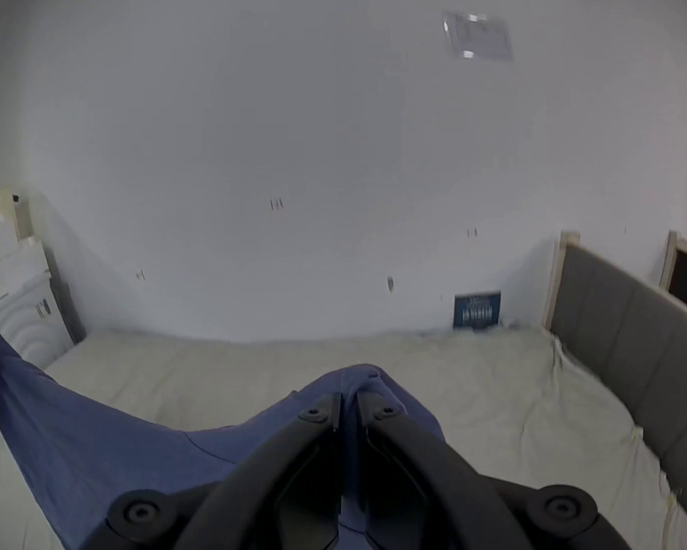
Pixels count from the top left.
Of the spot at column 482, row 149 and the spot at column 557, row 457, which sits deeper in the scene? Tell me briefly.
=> the spot at column 482, row 149
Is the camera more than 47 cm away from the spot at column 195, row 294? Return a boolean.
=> True
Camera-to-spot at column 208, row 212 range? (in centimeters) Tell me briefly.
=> 88.0 cm.
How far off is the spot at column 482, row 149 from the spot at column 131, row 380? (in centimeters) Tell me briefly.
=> Straight line: 136.3 cm.
